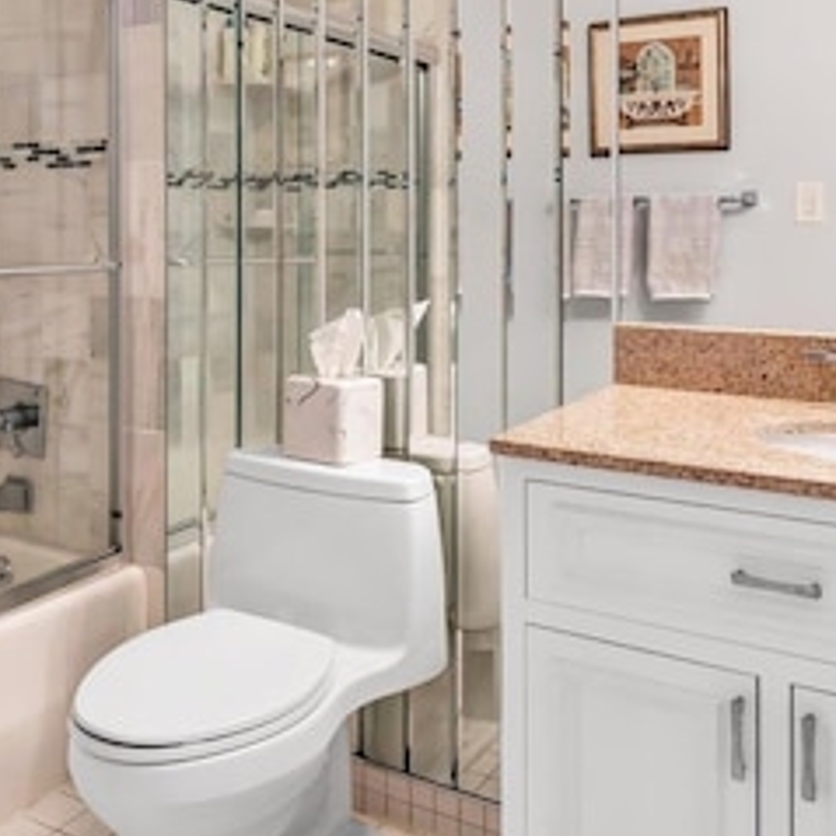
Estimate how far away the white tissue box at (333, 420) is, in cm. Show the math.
Edges: (282, 418), (384, 418)
Physical size ~ 17.5 cm
Apparent size = 384 - 282 = 102 px
Focal length ~ 1150 px
Distance from the camera = focal length * physical size / apparent size = 1150 * 17.5 / 102 = 197.3 cm
